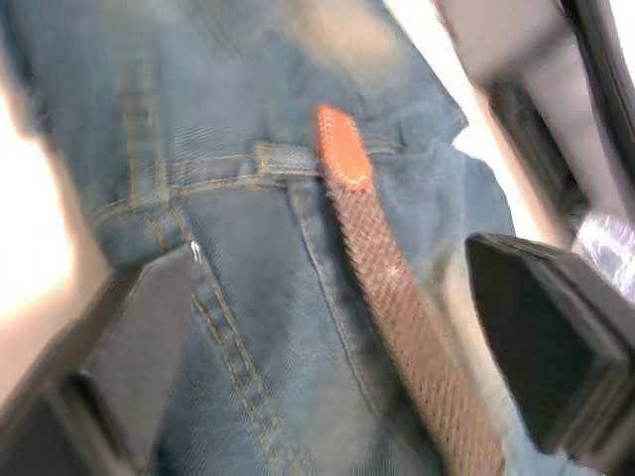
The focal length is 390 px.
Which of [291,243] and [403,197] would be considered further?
[403,197]

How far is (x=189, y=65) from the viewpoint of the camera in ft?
0.474

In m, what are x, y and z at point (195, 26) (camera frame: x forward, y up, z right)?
(0.154, 0.084, -0.049)

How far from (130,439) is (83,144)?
8.8 cm

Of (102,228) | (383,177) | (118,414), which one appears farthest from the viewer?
(383,177)

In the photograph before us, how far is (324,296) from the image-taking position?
5.77 inches

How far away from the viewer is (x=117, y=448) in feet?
0.206

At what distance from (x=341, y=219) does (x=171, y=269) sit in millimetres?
86

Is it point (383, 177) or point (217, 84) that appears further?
point (383, 177)

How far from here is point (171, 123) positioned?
0.127m

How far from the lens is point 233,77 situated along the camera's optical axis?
16.4cm

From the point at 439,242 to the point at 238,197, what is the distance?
0.455 feet

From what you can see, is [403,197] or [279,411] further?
[403,197]

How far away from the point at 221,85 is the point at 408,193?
12.3cm

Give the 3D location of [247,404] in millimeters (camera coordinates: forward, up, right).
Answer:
(112, -49, -20)

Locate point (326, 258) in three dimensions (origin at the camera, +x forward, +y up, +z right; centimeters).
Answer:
(15.0, -0.9, 0.3)

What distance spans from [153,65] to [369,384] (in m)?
0.138

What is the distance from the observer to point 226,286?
12.0 centimetres

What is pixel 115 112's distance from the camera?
119mm

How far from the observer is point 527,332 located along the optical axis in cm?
7.3

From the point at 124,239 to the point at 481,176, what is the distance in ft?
0.995

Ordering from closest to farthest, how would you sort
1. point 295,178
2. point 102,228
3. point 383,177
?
1. point 102,228
2. point 295,178
3. point 383,177

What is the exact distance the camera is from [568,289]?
0.218 ft
